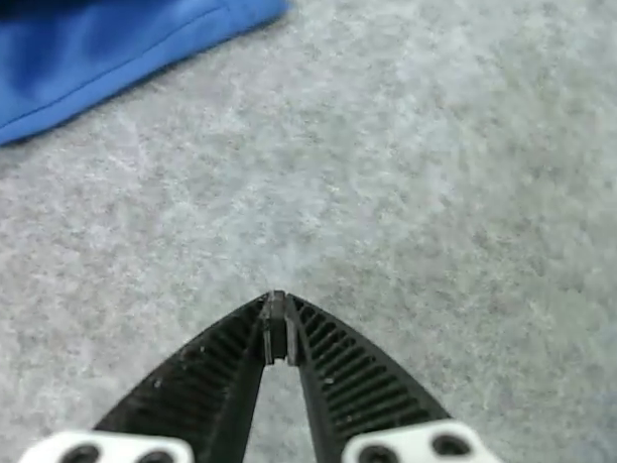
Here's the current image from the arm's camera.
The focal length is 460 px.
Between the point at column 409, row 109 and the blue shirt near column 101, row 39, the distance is 101mm.
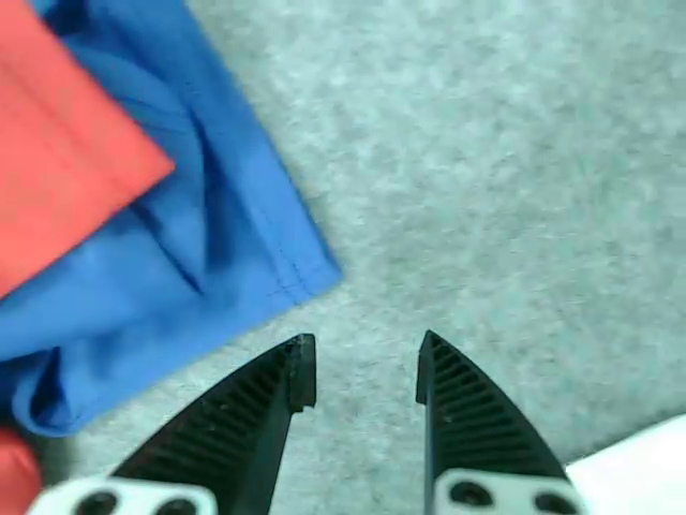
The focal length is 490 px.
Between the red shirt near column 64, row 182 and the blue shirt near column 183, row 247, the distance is 34mm.
